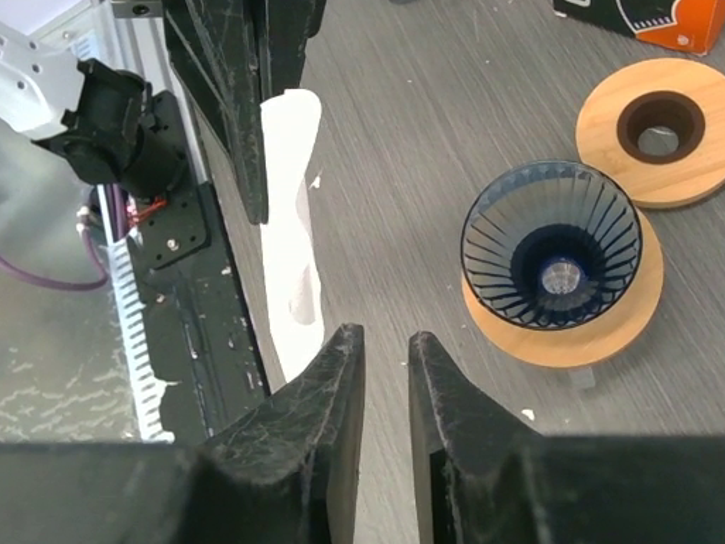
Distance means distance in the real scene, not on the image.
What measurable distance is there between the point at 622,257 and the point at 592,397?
146mm

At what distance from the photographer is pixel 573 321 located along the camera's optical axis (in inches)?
12.19

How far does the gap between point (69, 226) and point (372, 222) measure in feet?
1.15

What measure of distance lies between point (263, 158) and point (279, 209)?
0.060 feet

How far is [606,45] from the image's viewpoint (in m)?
0.50

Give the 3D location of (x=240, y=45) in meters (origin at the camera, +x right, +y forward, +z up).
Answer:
(-0.037, 0.191, 0.070)

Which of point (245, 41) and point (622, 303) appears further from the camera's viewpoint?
point (622, 303)

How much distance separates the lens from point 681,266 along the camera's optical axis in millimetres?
428

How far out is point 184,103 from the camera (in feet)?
2.19

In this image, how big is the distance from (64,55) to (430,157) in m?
0.30

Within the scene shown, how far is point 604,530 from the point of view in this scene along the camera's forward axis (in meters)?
0.03

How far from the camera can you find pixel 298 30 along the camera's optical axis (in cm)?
19.5

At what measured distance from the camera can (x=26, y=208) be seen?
71.0 centimetres

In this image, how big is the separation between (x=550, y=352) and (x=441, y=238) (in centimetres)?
17.7

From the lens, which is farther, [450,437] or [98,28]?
[98,28]

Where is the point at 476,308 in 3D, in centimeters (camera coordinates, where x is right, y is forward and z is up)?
(7.2, 37.7, -2.3)

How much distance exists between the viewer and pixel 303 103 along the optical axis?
0.659ft

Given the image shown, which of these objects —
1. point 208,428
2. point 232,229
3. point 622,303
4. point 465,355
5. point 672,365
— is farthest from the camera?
point 232,229

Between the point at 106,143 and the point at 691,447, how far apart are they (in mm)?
550

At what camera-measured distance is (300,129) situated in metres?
0.20

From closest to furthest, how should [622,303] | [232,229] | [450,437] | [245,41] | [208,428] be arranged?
1. [450,437]
2. [245,41]
3. [622,303]
4. [208,428]
5. [232,229]

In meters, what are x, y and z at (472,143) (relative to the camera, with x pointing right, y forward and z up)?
(0.096, 0.522, 0.111)
